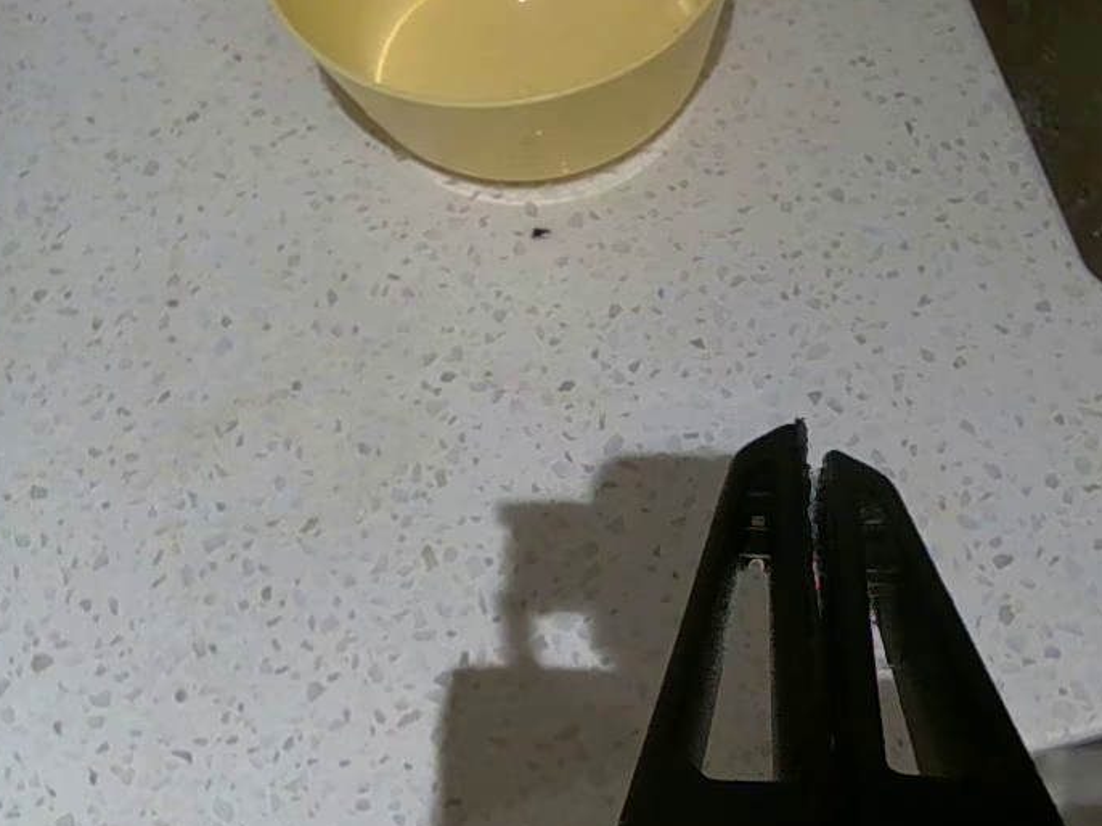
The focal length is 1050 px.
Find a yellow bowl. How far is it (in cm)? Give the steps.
Pixel: (510, 36)
Endpoints: (310, 51), (707, 51)
Size in the image = 707 - 310 = 397 px
Actual size: about 10.2 cm
Depth = focal length * actual size / size in the image = 1050 * 10.2 / 397 = 27.0 cm
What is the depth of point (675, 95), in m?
0.271
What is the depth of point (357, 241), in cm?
27.8
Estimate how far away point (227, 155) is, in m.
0.289
